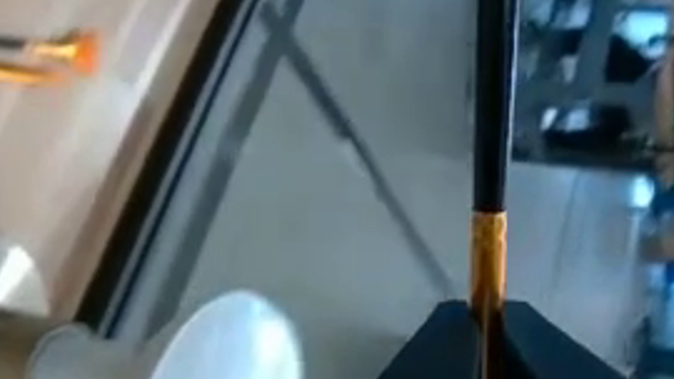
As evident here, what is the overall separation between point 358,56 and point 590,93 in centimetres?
121.3

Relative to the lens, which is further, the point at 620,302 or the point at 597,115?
the point at 620,302

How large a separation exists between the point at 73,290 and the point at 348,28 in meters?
2.137

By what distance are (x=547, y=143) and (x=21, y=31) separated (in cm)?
352.1

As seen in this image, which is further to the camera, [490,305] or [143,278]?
[143,278]

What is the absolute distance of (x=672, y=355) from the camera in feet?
14.182

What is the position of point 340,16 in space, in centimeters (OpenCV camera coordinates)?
(1.9, -52.0, 246.5)

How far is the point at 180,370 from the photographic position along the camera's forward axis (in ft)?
0.932

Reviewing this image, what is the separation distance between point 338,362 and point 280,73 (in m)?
1.000

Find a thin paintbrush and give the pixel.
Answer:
[488,63]

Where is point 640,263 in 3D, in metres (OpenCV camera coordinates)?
(1.688, 0.408, 4.355)

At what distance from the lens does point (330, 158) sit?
8.191ft

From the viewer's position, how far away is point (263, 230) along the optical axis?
220.9cm

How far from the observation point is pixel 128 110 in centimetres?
48.6

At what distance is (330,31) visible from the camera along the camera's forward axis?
95.54 inches

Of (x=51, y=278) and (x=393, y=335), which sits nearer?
(x=51, y=278)

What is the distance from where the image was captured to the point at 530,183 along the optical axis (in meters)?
4.172

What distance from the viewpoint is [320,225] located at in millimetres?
2486
